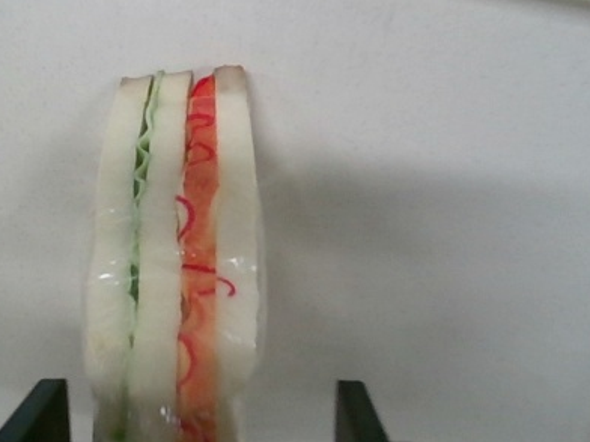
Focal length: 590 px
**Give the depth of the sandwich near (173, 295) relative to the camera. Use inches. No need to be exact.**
6 in, roughly.

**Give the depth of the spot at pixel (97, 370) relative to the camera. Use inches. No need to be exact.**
6 in, roughly.

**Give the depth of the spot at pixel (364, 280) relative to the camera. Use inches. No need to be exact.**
9 in, roughly.

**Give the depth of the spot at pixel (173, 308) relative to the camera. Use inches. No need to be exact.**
6 in, roughly.

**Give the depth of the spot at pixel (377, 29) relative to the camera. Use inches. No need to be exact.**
8 in, roughly.

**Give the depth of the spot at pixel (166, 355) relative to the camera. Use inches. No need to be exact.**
6 in, roughly.

